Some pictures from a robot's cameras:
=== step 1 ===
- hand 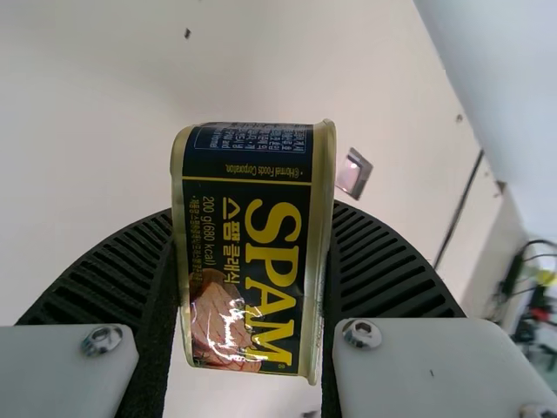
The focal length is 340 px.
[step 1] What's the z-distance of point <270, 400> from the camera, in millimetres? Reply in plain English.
The camera is 430 millimeters from point <270, 400>.
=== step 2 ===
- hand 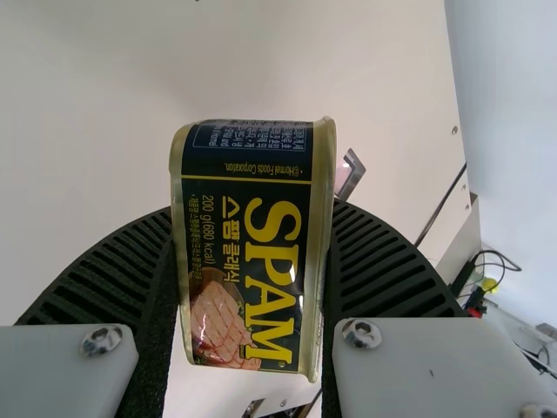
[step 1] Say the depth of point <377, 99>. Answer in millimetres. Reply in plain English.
Point <377, 99> sits about 428 millimeters away.
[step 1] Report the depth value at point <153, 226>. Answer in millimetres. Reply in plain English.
The camera is 112 millimeters from point <153, 226>.
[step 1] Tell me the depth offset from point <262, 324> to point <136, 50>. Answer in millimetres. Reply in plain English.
Point <136, 50> is 118 millimeters farther back.
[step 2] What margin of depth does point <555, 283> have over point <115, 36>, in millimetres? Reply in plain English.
It's 970 millimeters farther away.
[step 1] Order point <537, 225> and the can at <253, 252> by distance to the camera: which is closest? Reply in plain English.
The can at <253, 252> is closer.
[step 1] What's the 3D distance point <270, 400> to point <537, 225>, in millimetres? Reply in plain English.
approx 1088 millimeters
